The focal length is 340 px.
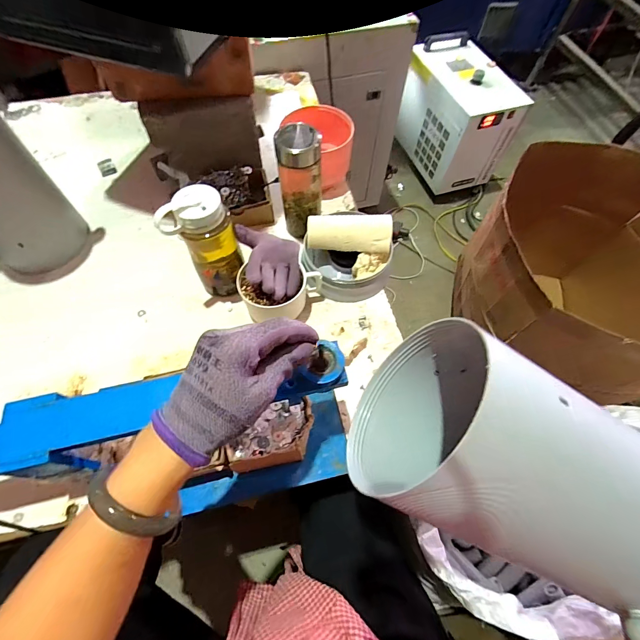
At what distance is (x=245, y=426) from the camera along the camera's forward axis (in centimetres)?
25.7

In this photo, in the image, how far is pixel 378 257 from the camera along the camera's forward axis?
0.602 m

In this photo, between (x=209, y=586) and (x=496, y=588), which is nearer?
(x=496, y=588)

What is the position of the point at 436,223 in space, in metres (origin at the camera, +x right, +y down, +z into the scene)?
(0.567, -0.469, 1.653)

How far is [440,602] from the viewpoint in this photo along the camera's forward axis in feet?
2.497

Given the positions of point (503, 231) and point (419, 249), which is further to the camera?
point (419, 249)

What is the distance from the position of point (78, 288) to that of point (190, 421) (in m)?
0.532

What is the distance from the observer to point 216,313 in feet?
1.978

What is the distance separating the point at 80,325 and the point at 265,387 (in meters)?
0.489

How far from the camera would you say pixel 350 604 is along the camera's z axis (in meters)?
0.468

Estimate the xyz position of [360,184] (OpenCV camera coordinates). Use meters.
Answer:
(0.167, -0.557, 1.391)

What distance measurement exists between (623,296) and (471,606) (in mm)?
1273

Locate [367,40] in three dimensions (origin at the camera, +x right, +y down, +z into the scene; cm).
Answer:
(13.6, -80.3, 97.6)

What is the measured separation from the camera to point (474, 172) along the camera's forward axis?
1.566 meters

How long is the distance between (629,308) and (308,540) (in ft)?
4.552

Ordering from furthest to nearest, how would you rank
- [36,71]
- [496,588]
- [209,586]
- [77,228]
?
[36,71], [209,586], [77,228], [496,588]

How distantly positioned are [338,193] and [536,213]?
4.122 ft

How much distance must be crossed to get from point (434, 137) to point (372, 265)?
1.235m

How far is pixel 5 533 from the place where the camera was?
44.9 cm

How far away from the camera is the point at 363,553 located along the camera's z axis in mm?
516

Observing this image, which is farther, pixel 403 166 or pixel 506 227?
pixel 403 166

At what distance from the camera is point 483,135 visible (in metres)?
1.405

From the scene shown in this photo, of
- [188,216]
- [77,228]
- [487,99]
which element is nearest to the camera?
[188,216]
